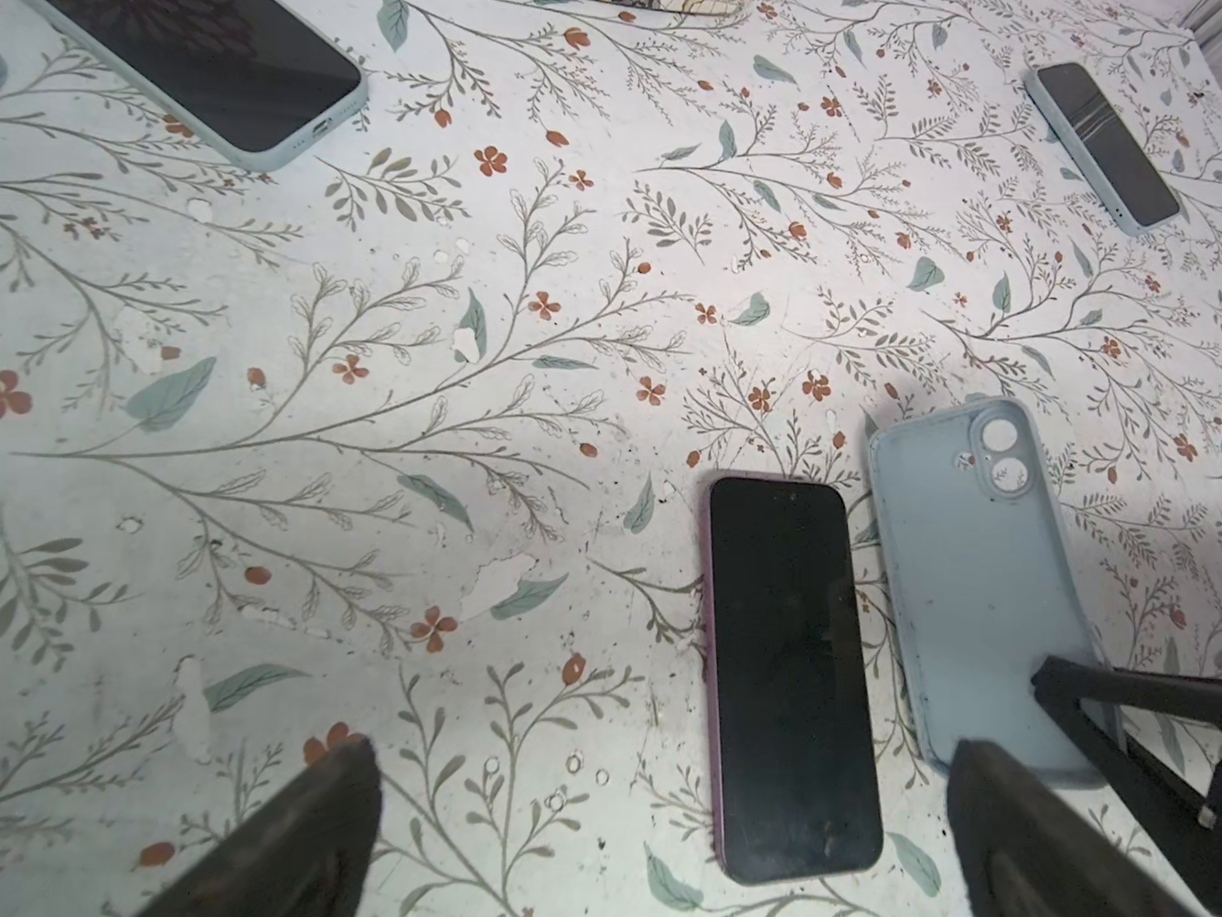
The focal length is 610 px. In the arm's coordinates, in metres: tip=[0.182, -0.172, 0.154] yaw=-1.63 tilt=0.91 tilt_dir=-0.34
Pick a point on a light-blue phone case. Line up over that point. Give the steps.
Light-blue phone case: at (987, 609)
Where the gripper would land: (536, 731)
Offset right in the picture ≈ 0.191 m
Offset up in the picture ≈ 0.043 m
Picture right, in the arm's axes = (cos(yaw), sin(yaw)) = (cos(-1.63), sin(-1.63)) = (-0.059, -0.998)
Picture up, in the arm's axes = (-sin(yaw), cos(yaw)) = (0.998, -0.059)
Move = offset right × picture right + offset up × picture up = 0.191 × (-0.059, -0.998) + 0.043 × (0.998, -0.059) = (0.032, -0.193) m
Goal = tip + move = (0.182, -0.172) + (0.032, -0.193) = (0.214, -0.365) m
Length of the move = √(0.032² + (-0.193)²) = 0.196 m
Lined up before moving (within 0.02 m)? 0.196 ≥ 0.02, so no
